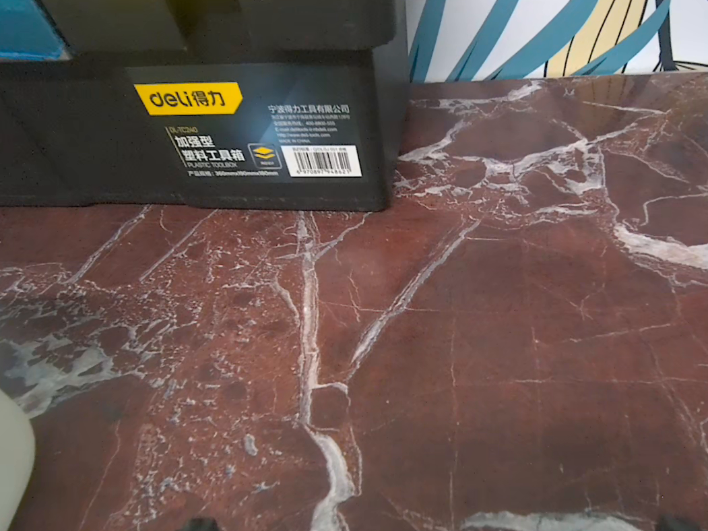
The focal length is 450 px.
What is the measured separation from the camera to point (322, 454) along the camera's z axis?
0.638 ft

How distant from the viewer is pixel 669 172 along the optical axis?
26.8 cm

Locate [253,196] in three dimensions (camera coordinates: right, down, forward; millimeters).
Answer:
(-57, -38, 292)

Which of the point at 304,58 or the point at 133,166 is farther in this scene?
the point at 133,166

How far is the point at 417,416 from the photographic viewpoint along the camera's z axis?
197 millimetres

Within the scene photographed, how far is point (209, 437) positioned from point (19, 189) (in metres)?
0.222

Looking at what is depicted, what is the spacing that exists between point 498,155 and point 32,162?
0.288 metres

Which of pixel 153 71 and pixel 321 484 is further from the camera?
pixel 153 71

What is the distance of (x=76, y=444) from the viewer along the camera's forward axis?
22.1 cm

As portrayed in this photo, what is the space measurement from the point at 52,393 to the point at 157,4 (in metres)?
0.171

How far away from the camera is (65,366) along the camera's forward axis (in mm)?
251

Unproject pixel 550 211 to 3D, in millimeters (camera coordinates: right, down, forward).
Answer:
(122, -31, 263)

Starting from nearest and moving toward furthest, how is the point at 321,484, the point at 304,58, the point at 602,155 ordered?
the point at 321,484 → the point at 304,58 → the point at 602,155

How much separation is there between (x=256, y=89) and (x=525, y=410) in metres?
0.192

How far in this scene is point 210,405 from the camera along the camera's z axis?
0.725ft

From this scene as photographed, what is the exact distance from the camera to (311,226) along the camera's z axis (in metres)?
0.290

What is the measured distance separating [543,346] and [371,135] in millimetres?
135

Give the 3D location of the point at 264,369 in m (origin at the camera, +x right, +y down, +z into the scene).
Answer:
(-0.040, 0.047, 0.228)

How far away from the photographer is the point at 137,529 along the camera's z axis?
0.191 m

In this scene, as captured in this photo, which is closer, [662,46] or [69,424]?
[69,424]

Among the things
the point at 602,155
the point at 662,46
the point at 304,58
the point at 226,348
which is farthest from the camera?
the point at 662,46

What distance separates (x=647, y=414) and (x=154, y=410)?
220 mm

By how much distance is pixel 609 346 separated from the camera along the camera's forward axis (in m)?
0.198
